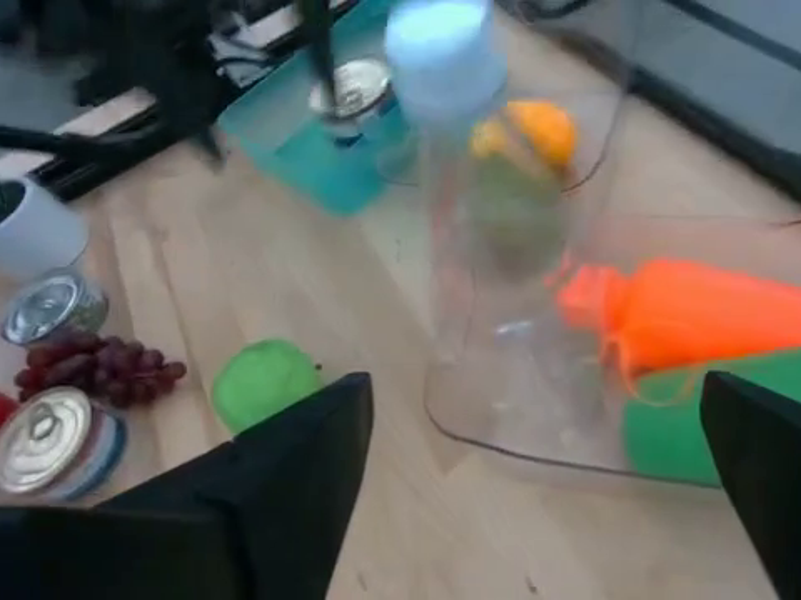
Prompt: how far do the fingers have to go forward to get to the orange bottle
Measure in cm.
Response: approximately 21.1 cm

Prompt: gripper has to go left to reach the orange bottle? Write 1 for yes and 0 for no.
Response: 0

